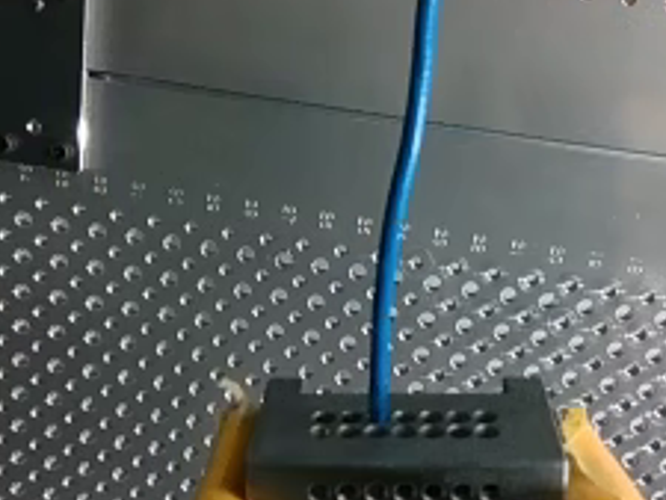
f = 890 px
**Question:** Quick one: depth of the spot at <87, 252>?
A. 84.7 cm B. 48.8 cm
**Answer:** B

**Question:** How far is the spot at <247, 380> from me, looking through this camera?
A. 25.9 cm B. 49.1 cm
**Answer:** B

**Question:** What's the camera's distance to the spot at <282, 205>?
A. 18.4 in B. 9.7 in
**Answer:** A

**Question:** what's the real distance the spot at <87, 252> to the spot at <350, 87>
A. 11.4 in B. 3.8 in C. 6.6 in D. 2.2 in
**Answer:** C

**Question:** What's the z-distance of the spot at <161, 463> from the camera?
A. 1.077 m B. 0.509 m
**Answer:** B

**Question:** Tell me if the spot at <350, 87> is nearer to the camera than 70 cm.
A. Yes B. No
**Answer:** A

